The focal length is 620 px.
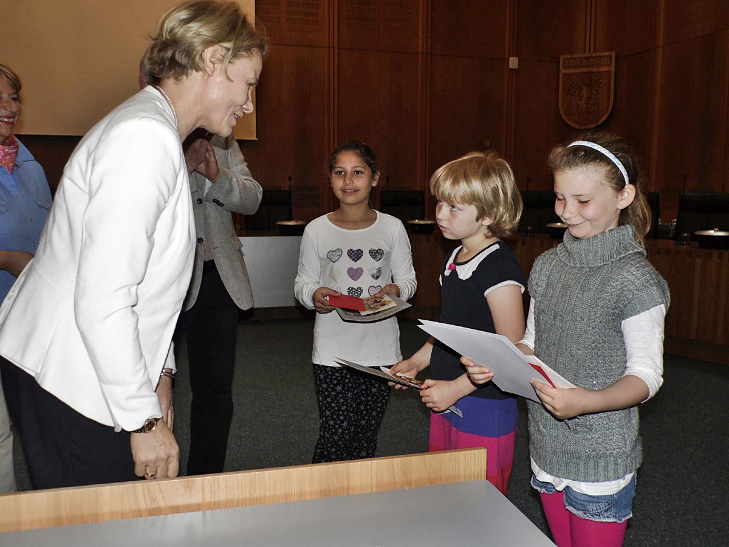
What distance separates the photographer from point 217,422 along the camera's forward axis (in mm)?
2217

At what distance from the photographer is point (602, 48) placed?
806 centimetres

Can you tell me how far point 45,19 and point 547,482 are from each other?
743 centimetres

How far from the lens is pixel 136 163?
0.98m

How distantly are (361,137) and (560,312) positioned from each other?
697cm

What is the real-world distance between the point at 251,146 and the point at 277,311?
8.88 ft

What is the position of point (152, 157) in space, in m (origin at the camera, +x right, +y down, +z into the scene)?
(-0.34, -0.19, 1.00)

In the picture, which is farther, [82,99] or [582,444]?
[82,99]

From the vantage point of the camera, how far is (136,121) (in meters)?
1.00

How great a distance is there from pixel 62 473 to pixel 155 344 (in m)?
0.32

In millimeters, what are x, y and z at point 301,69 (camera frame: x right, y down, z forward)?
(-794, -2548, 7809)

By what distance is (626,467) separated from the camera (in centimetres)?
133

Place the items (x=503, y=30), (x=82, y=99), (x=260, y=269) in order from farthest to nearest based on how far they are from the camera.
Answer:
(x=503, y=30) → (x=82, y=99) → (x=260, y=269)

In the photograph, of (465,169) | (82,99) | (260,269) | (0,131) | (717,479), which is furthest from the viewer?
(82,99)

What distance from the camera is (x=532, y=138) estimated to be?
28.5 feet

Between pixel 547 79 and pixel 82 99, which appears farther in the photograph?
pixel 547 79

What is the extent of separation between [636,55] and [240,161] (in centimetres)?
703

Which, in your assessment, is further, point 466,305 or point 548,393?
point 466,305

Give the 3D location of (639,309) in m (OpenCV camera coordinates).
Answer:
(0.55, 0.07, 1.25)

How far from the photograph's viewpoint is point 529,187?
8.70 metres

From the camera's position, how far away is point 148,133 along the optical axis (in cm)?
100

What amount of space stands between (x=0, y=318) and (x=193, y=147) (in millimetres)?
824

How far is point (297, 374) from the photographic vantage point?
4355 millimetres
